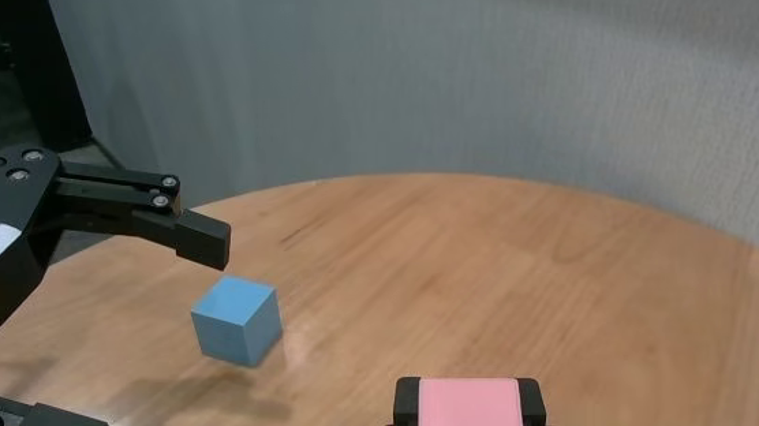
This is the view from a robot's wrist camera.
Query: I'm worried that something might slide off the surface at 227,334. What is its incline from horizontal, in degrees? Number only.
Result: 88
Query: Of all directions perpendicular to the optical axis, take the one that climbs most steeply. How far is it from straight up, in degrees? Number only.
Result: 32
